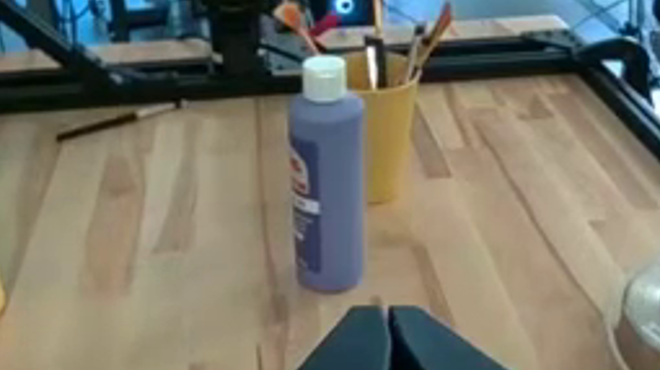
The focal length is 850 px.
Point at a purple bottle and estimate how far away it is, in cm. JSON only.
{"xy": [330, 112], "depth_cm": 52.7}
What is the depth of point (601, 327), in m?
0.552
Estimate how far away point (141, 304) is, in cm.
58.8
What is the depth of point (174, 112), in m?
0.861
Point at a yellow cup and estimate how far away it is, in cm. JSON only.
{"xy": [392, 104], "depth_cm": 64.2}
